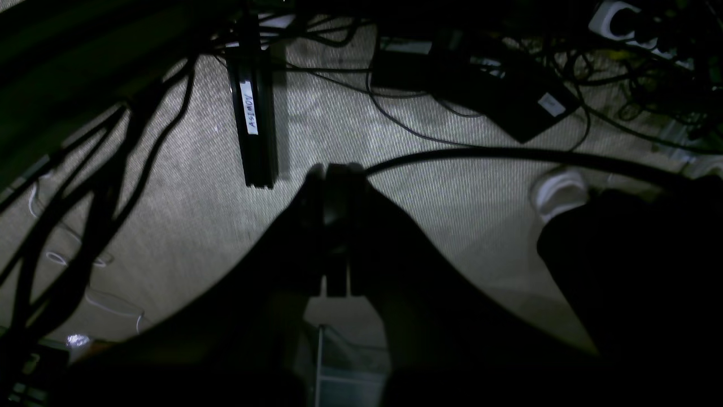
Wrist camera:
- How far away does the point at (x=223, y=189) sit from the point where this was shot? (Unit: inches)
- The point at (x=223, y=189) sits about 29.1 inches away.
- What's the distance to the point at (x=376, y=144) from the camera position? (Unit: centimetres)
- 64.6 centimetres.
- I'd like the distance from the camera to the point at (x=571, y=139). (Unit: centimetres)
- The camera is 60.4 centimetres from the point at (x=571, y=139).
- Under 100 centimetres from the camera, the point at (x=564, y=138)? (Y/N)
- Y
